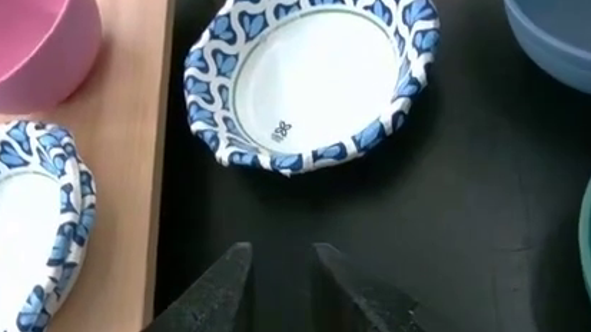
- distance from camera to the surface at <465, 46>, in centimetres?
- 33.9 centimetres
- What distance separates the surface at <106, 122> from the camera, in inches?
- 14.0 inches
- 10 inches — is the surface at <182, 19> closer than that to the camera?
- No
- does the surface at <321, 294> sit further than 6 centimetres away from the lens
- Yes
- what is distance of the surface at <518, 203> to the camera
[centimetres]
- 28.3 centimetres
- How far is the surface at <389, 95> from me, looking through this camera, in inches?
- 12.9 inches
